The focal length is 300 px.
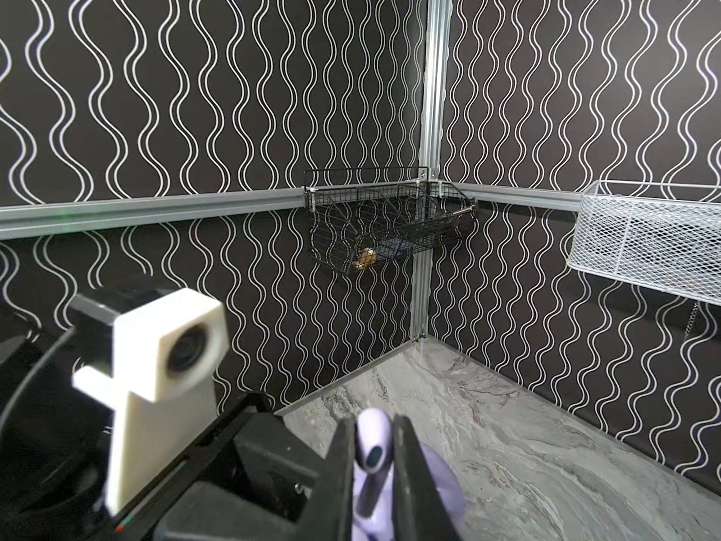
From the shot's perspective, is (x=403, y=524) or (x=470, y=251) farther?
(x=470, y=251)

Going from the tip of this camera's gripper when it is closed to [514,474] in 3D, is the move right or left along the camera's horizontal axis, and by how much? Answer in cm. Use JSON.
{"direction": "right", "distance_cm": 24.7}

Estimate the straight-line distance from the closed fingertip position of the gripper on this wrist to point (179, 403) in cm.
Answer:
9.6

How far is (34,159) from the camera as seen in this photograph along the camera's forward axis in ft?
1.169

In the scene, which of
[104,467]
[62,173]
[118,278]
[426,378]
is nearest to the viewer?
[104,467]

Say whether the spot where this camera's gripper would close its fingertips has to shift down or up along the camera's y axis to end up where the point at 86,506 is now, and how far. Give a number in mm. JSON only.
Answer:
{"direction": "down", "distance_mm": 60}

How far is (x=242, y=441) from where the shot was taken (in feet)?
0.485

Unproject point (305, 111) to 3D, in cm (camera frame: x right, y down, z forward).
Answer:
(-9.7, -26.5, 53.6)

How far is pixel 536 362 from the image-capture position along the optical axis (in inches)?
26.15

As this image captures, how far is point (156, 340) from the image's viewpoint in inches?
4.22

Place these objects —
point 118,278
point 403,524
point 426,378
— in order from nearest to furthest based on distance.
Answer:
1. point 403,524
2. point 118,278
3. point 426,378

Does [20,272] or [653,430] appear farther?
[653,430]

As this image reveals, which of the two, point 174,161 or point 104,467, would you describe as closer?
point 104,467

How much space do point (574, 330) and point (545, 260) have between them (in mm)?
143

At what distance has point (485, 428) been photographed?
0.566m

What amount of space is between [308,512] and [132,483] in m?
0.114

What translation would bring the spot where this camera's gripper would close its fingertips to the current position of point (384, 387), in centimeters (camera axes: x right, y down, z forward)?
(5.1, 19.3, 57.6)

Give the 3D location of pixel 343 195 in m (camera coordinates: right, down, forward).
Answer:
(-0.033, -0.139, 0.597)

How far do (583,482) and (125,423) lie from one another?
2.034 feet

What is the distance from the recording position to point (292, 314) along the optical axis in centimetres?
63.4

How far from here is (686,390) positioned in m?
0.477

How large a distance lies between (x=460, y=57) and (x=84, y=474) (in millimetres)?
822

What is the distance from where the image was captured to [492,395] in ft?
2.110

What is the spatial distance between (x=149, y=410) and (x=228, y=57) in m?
0.478

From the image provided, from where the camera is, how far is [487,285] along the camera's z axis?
2.385 feet

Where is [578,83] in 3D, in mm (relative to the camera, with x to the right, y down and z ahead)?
(387, -311, 511)

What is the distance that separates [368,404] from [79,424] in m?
0.523
